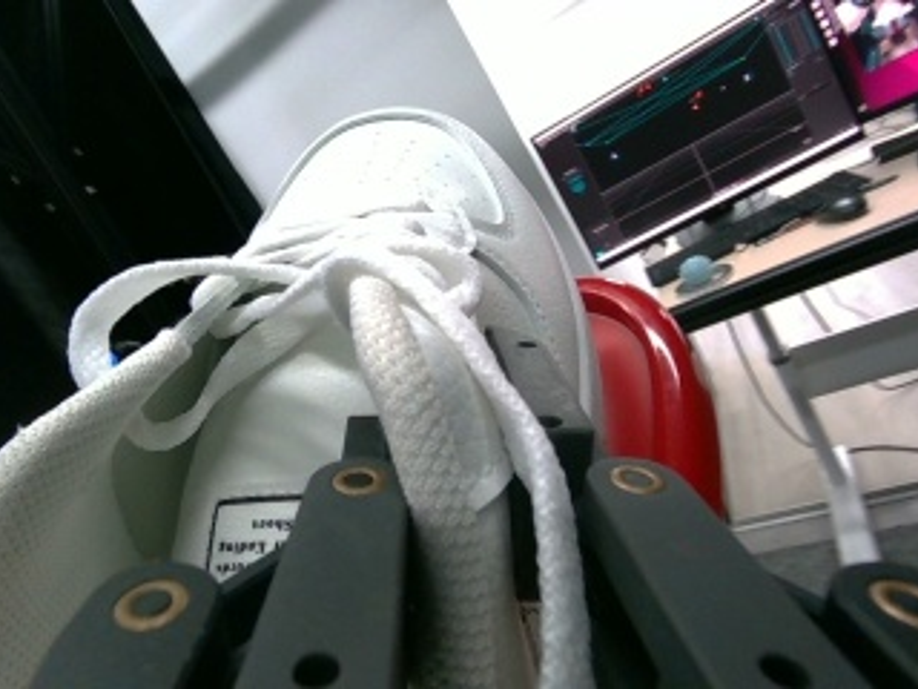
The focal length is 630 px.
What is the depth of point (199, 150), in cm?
159.6
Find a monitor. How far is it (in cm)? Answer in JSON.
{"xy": [710, 124], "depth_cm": 137.3}
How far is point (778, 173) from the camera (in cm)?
137.5
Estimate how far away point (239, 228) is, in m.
1.620
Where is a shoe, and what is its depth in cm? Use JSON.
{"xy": [388, 343], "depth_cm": 8.8}
